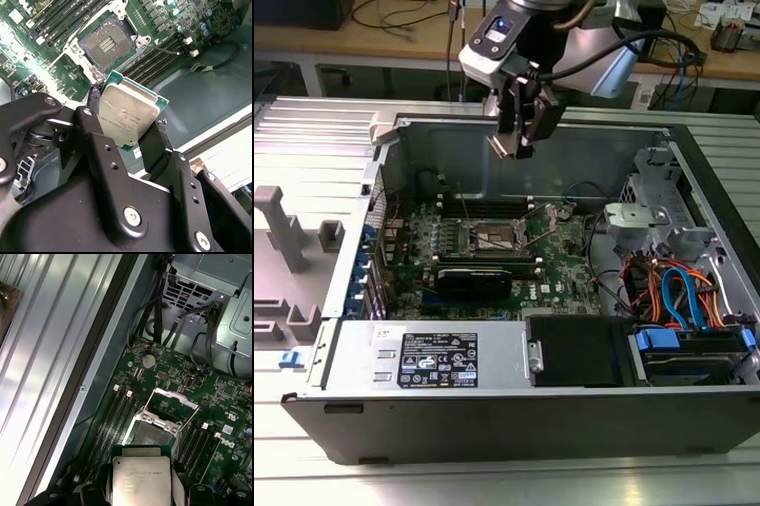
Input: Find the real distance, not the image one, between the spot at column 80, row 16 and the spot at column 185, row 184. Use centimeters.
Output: around 23.7 centimeters
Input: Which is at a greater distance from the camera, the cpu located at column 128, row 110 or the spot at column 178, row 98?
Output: the spot at column 178, row 98
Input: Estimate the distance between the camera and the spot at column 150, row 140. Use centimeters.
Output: around 15.0 centimeters
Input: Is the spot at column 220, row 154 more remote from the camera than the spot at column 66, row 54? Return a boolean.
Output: true
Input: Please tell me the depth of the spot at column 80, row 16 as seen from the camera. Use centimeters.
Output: around 24.9 centimeters
